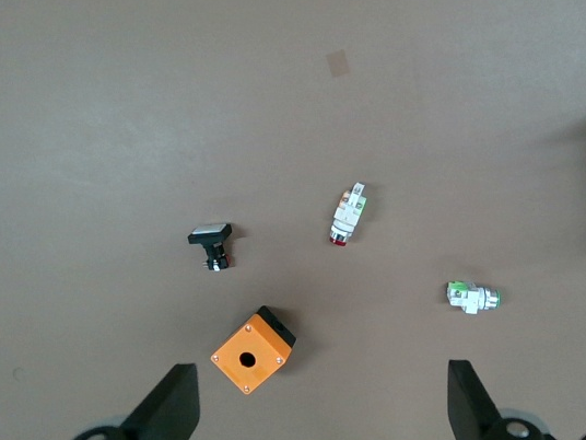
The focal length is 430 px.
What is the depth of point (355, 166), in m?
0.56
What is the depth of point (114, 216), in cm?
60.6
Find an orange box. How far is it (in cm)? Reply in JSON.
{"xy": [257, 349], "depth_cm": 55.1}
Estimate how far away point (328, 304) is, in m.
0.60
